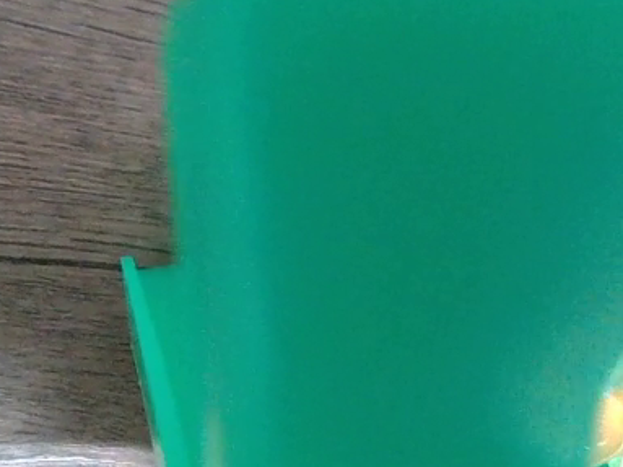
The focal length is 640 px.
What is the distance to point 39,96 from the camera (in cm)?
8.2

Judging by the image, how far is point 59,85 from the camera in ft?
0.270

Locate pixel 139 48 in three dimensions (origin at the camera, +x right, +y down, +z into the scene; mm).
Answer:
(-23, -24, 84)

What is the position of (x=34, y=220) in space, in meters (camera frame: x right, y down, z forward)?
(-0.037, -0.002, 0.085)

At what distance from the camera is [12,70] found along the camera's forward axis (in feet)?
0.263

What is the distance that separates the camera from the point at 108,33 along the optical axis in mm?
83

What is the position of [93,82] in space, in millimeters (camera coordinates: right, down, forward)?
(-28, -20, 84)

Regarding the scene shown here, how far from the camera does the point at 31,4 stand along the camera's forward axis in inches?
3.11

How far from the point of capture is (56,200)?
8.6cm

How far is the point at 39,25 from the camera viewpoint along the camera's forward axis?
8.0 cm

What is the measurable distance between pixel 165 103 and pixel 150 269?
0.023m

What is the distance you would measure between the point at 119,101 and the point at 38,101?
1.0 cm

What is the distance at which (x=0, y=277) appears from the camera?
0.281 ft

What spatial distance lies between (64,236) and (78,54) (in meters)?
0.024

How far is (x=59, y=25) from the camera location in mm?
81
